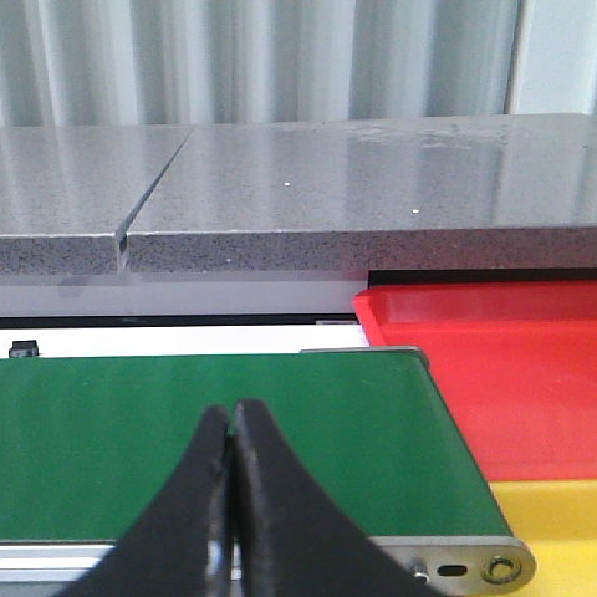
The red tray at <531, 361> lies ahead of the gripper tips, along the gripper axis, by 0.325 m.
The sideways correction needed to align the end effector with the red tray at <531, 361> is 0.235 m to the right.
